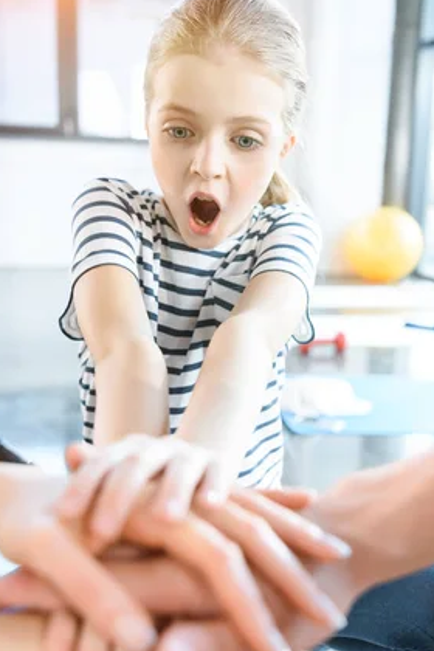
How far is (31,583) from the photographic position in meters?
0.56

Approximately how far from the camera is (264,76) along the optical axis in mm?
1085

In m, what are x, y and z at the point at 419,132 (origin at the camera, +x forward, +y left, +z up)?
(5.72, -1.43, 1.36)

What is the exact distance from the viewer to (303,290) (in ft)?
3.63

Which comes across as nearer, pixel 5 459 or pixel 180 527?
pixel 180 527

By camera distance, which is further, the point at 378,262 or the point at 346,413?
the point at 378,262

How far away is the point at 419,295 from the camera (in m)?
4.90

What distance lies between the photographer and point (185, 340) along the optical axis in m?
1.14

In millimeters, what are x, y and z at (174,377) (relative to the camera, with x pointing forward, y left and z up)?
(1109, 59, -72)

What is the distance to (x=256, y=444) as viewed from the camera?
1.08 metres

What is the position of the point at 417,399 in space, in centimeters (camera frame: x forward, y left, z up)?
(256, -65, -24)

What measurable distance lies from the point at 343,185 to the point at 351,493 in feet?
17.1

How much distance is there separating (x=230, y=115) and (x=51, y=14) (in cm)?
521

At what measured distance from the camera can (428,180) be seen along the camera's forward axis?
226 inches

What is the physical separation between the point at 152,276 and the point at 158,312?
2.0 inches

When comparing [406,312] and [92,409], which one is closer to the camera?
[92,409]

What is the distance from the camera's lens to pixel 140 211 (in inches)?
45.5

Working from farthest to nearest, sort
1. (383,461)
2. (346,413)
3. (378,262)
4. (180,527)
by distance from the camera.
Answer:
(378,262), (346,413), (383,461), (180,527)

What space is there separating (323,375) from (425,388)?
14.7 inches

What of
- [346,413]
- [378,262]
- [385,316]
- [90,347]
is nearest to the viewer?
[90,347]

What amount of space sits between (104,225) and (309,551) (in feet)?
2.01

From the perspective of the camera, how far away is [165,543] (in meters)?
0.57

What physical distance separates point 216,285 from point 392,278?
4396 mm
